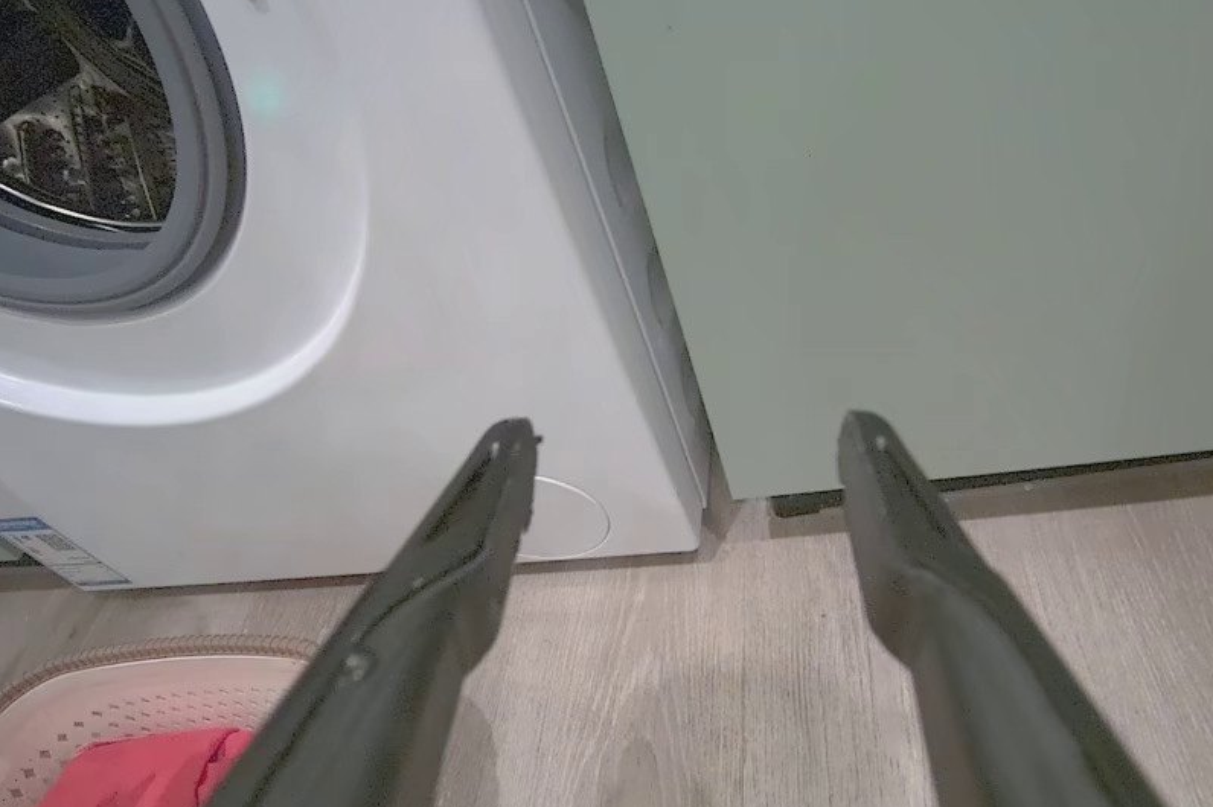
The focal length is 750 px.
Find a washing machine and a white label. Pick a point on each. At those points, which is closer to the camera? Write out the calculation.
Washing machine: pixel (176, 215), depth ≈ 39.7 cm
White label: pixel (28, 532), depth ≈ 61.3 cm
Comparison: 39.7 < 61.3
Answer: washing machine
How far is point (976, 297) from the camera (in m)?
0.395
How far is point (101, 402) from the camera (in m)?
0.496
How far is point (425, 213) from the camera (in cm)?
36.5
